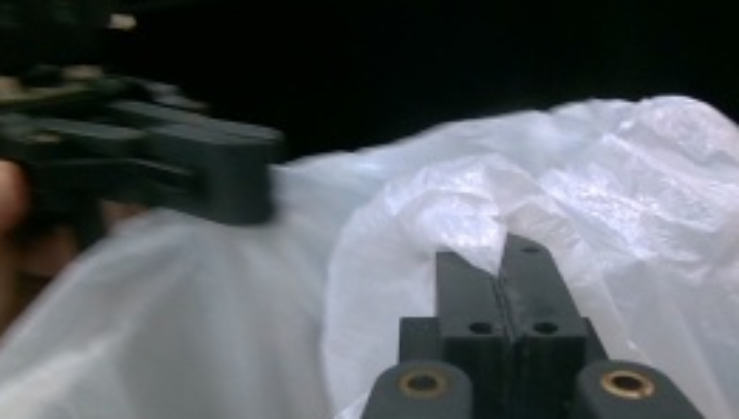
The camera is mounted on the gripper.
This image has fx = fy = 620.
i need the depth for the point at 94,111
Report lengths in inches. 8.7 in
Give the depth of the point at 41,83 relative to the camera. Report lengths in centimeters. 22.5 cm
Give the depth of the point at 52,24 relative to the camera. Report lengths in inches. 8.8 in
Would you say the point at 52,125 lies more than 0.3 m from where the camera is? No
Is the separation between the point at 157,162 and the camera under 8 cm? No
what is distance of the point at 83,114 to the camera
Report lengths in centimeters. 21.9 cm
